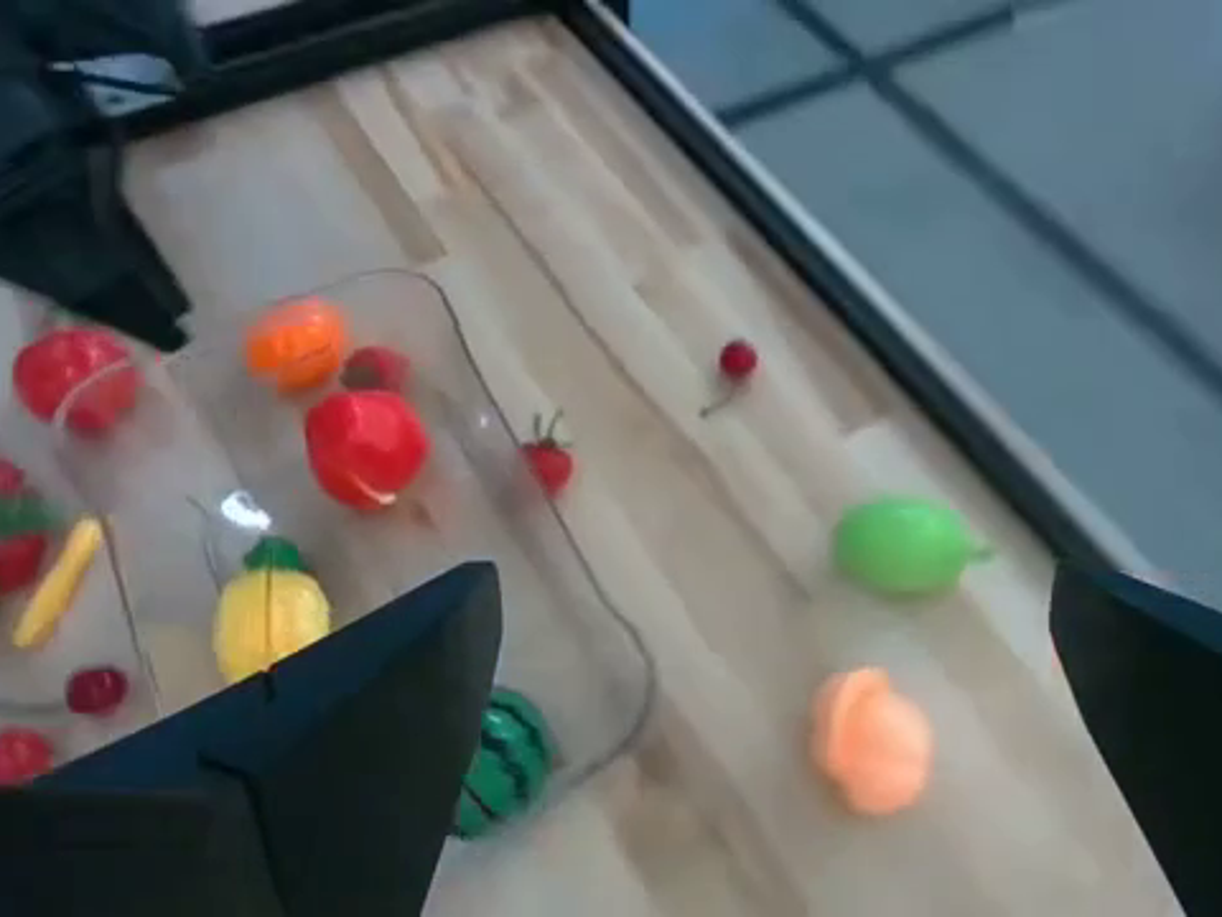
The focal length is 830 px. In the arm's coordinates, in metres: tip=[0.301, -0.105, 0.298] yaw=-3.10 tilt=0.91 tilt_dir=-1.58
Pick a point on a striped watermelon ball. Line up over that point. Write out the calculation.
Striped watermelon ball: pixel (507, 775)
Going straight down, the gripper lands at: (705, 857)
Offset right in the picture ≈ -0.081 m
Offset up in the picture ≈ 0.022 m
Picture right, in the arm's axes = (cos(yaw), sin(yaw)) = (cos(-3.10), sin(-3.10)) = (-0.999, -0.042)
Picture up, in the arm's axes = (-sin(yaw), cos(yaw)) = (0.042, -0.999)
Move = offset right × picture right + offset up × picture up = -0.081 × (-0.999, -0.042) + 0.022 × (0.042, -0.999) = (0.082, -0.019) m
New position = tip + move = (0.301, -0.105) + (0.082, -0.019) = (0.383, -0.124) m
Distance to move = √(0.082² + (-0.019)²) = 0.084 m
Lined up to begin with (within 0.02 m)? 0.084 ≥ 0.02, so no
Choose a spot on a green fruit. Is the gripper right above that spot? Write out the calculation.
Green fruit: pixel (905, 546)
Going straight down, the gripper lands at: (705, 857)
Offset right in the picture ≈ 0.096 m
Offset up in the picture ≈ 0.137 m
Picture right, in the arm's axes = (cos(yaw), sin(yaw)) = (cos(-3.10), sin(-3.10)) = (-0.999, -0.042)
Picture up, in the arm's axes = (-sin(yaw), cos(yaw)) = (0.042, -0.999)
Move = offset right × picture right + offset up × picture up = 0.096 × (-0.999, -0.042) + 0.137 × (0.042, -0.999) = (-0.090, -0.141) m
New position = tip + move = (0.301, -0.105) + (-0.090, -0.141) = (0.211, -0.246) m
Distance to move = √((-0.090)² + (-0.141)²) = 0.167 m
Lined up (within 0.02 m)? 0.167 ≥ 0.02, so no
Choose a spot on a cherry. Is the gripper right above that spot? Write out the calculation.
Cherry: pixel (16, 752)
Going straight down, the gripper lands at: (705, 857)
Offset right in the picture ≈ -0.301 m
Offset up in the picture ≈ 0.036 m
Picture right, in the arm's axes = (cos(yaw), sin(yaw)) = (cos(-3.10), sin(-3.10)) = (-0.999, -0.042)
Picture up, in the arm's axes = (-sin(yaw), cos(yaw)) = (0.042, -0.999)
Move = offset right × picture right + offset up × picture up = -0.301 × (-0.999, -0.042) + 0.036 × (0.042, -0.999) = (0.302, -0.023) m
New position = tip + move = (0.301, -0.105) + (0.302, -0.023) = (0.603, -0.128) m
Distance to move = √(0.302² + (-0.023)²) = 0.303 m
Lined up (within 0.02 m)? 0.303 ≥ 0.02, so no
